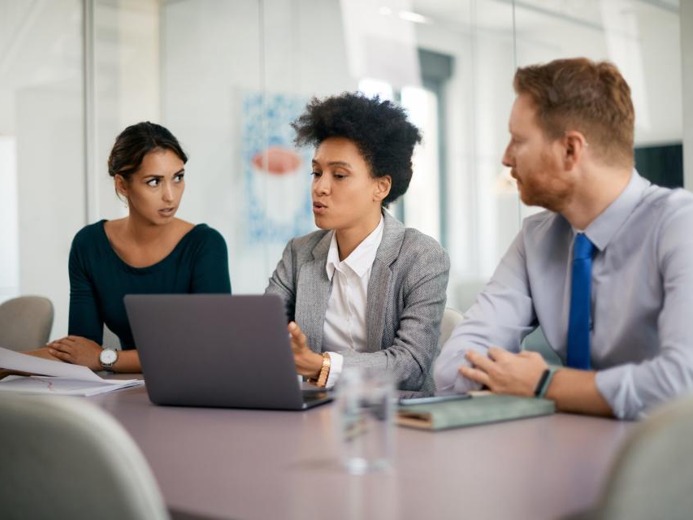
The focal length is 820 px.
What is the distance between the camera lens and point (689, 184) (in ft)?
10.8

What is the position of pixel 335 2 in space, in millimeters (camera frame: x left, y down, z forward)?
(62, -1511, 4798)

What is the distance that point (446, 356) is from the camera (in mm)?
1819

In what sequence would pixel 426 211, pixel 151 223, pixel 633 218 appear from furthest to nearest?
pixel 426 211 → pixel 151 223 → pixel 633 218

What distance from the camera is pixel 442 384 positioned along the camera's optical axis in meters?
1.80

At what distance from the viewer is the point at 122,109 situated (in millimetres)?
5673

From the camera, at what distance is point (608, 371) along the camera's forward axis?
1.45 meters

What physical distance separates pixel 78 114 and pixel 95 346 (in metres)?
3.73

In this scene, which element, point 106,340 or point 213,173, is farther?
point 213,173

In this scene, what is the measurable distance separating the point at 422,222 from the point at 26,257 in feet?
10.1

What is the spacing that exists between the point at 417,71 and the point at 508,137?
0.74m

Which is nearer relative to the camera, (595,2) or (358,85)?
(595,2)

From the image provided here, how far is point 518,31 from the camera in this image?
3.85 metres

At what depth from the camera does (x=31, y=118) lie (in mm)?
5757

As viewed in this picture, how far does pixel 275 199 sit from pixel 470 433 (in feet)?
12.9

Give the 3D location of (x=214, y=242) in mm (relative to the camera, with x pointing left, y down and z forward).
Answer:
(461, -61, 2854)

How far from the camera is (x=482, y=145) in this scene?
4026 mm

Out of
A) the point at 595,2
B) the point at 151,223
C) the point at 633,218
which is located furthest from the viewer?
the point at 595,2

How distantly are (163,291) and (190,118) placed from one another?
2.88 metres

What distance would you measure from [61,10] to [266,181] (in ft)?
6.63

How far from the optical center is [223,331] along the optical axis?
1.59 meters

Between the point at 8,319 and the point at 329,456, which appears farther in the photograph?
the point at 8,319

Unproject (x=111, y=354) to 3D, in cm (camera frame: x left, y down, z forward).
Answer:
(67, 27, 235)
